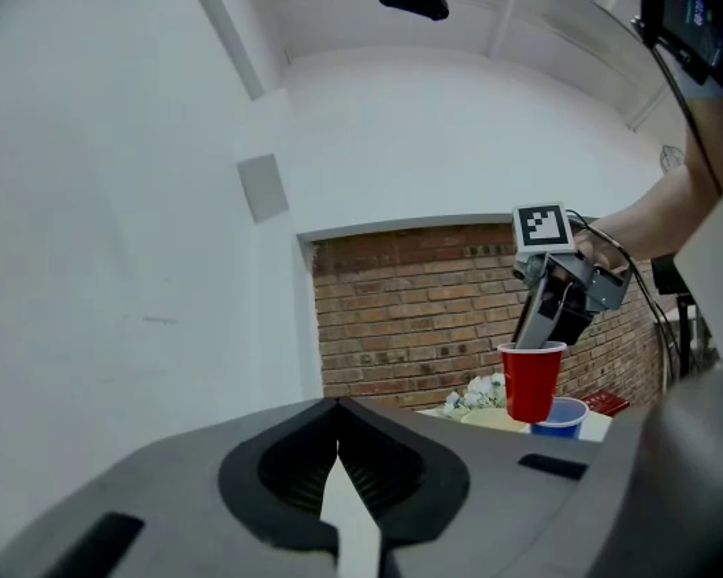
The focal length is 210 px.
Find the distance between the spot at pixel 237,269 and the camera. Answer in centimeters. Around 57.8 centimeters.
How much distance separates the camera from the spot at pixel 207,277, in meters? Depth: 0.431 meters.
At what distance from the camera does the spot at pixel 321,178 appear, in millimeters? 796 millimeters.
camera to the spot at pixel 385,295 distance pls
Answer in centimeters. About 85.8 centimeters.
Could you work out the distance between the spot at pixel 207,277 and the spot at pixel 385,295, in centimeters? Best guess: 64.6 centimeters.
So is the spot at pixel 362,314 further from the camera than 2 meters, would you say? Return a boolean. false
